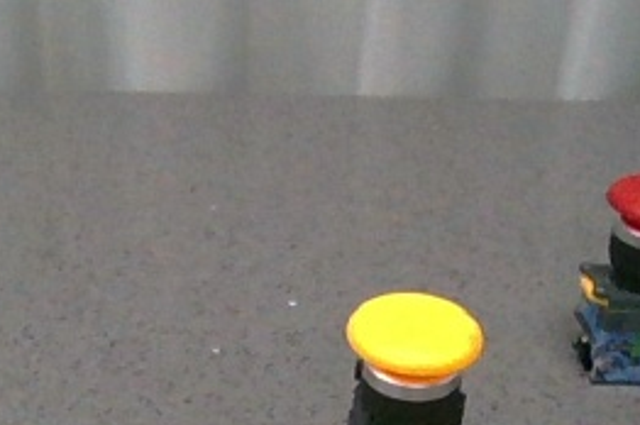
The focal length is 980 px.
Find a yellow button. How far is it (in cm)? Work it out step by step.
Position in the image: (406, 333)
Endpoints: (348, 337), (482, 337)
Size in the image = 482 − 348 = 134 px
Real size ≈ 3.7 cm
Depth = focal length × real size ÷ size in the image = 980 × 3.7 ÷ 134 = 27.1 cm
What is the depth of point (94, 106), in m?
0.671
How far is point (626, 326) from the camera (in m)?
0.369
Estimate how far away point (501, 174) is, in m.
0.570
